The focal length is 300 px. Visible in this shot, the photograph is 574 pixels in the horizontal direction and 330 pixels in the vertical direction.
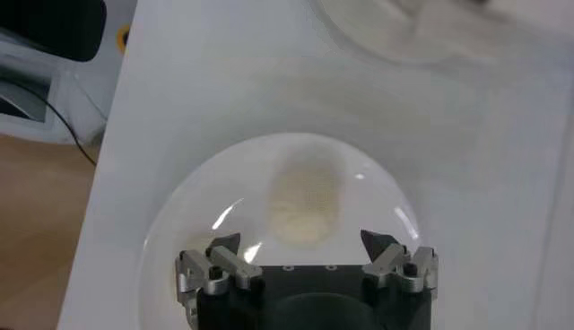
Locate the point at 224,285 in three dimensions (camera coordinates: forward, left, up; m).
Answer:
(0.146, 0.032, -0.058)

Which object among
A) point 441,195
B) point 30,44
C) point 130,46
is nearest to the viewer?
point 130,46

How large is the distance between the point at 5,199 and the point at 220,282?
1.128 meters

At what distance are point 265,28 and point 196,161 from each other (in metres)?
0.165

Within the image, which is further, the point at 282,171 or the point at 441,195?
the point at 441,195

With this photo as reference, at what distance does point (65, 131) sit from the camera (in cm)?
76.3

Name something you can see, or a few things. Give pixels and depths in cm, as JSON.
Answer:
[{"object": "baozi", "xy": [308, 203], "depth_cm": 33.7}]

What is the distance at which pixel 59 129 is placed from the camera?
75.5 cm

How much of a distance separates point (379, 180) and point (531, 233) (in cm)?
27.0

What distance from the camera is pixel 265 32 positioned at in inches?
12.93

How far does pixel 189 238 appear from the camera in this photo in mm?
304

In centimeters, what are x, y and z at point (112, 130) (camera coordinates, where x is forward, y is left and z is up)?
(29.3, 17.6, 3.8)

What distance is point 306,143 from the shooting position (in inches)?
12.83

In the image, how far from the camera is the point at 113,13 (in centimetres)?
73.8

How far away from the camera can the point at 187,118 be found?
31.0 centimetres

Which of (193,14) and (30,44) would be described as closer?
(193,14)

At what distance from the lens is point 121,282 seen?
11.67 inches

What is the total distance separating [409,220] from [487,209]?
0.466 ft
